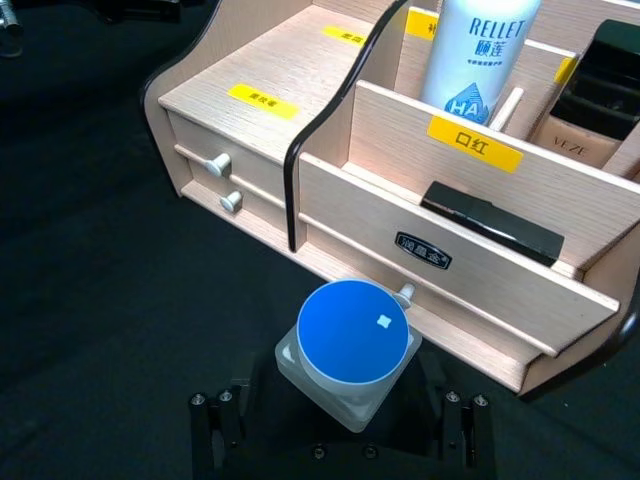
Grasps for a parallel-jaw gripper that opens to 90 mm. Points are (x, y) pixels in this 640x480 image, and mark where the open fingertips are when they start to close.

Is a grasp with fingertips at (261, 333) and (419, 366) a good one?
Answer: Yes

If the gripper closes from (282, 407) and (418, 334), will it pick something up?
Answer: Yes

